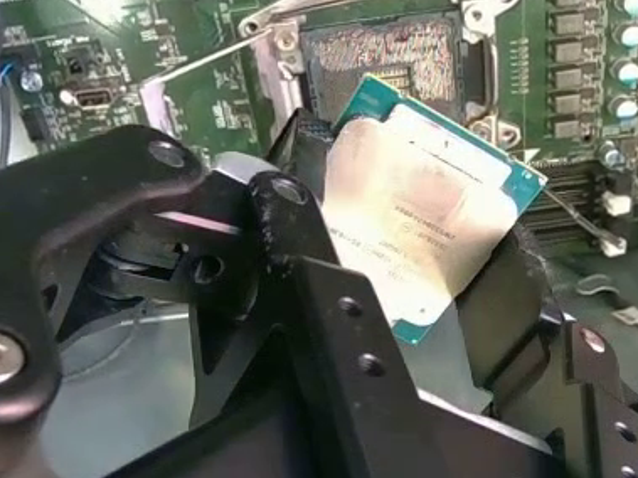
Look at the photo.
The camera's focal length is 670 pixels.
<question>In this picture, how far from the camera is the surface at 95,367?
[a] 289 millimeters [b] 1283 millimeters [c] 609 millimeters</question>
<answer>a</answer>
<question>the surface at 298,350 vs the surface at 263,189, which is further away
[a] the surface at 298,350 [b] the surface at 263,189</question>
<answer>b</answer>
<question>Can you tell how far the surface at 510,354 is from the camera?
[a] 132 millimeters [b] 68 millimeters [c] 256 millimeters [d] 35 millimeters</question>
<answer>a</answer>
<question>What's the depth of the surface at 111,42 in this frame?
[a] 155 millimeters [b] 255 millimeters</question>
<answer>b</answer>
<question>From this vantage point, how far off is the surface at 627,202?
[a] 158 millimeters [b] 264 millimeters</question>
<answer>b</answer>
